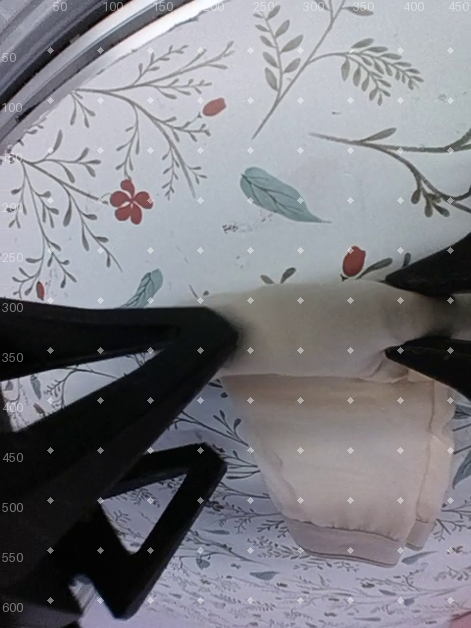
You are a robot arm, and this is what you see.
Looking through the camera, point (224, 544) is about 22 cm away.
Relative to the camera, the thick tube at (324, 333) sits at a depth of 8 cm.
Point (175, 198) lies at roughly 12 cm from the camera.
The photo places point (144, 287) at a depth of 14 cm.
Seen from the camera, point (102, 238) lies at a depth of 13 cm.
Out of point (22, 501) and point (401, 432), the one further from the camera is point (401, 432).
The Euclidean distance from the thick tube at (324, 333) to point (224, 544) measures 22 cm.
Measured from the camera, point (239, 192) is 11 cm away.
